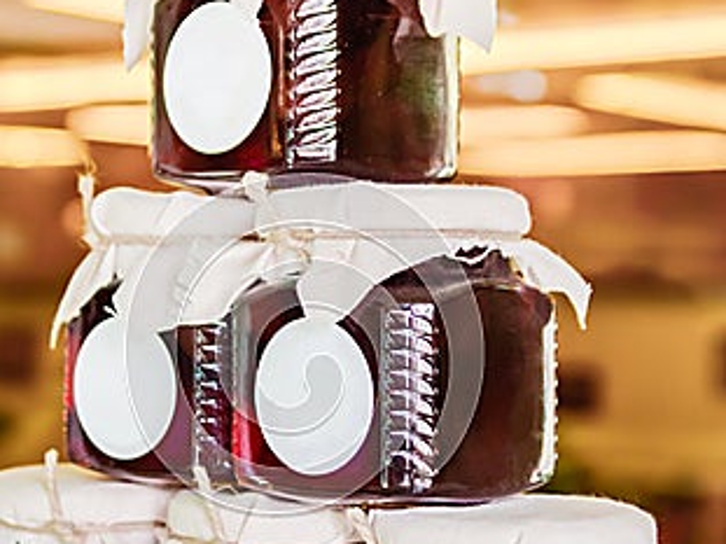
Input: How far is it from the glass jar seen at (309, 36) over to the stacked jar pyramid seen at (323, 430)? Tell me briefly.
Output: Looks like 0.110 m.
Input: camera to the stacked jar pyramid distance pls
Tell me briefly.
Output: Roughly 0.767 m.
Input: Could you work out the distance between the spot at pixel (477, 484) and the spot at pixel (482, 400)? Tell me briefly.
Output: Roughly 0.023 m.
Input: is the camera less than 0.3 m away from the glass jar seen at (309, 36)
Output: no
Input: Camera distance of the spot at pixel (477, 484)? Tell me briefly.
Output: Maybe 0.775 m.
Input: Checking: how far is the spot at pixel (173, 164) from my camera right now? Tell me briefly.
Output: Estimated at 0.810 m.
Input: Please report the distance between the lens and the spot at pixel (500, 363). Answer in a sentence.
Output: It's about 0.776 m away.
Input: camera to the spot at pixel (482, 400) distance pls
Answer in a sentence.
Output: It's 0.774 m away.
